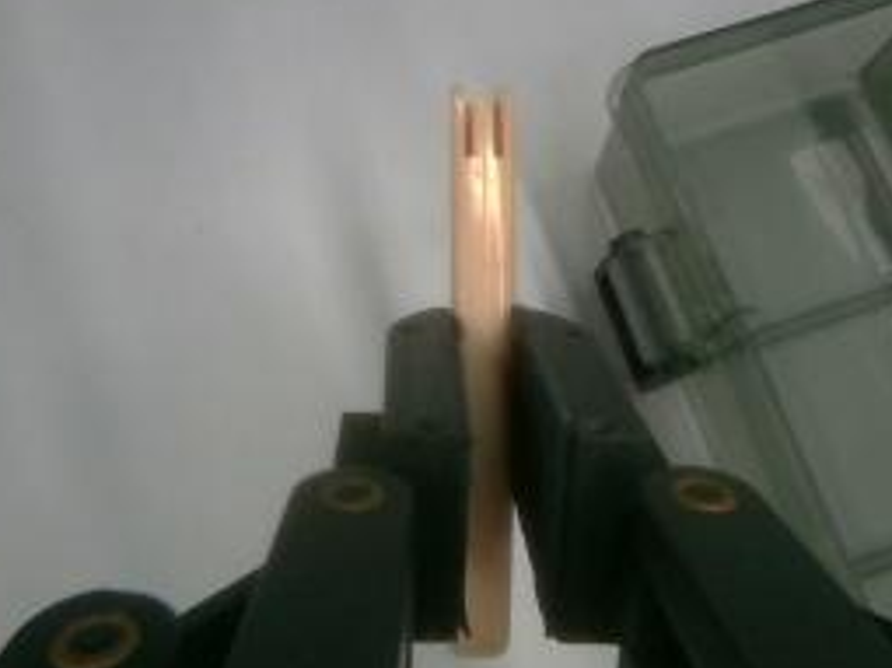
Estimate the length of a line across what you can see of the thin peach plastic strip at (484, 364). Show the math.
True span ≈ 6.8 cm
Endpoints: (481, 99), (489, 655)
Apparent span = √((489 - 481)² + (655 - 99)²) = 556 px
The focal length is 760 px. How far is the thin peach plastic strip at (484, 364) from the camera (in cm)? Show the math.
Depth = focal length × true span / apparent span = 760 × 6.8 / 556 = 9.3 cm
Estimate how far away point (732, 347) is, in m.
0.121
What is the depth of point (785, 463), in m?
0.114
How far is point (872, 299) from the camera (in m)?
0.159
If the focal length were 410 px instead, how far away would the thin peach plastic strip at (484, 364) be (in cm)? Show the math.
Depth = focal length × true span / apparent span = 410 × 6.8 / 556 = 5.0 cm
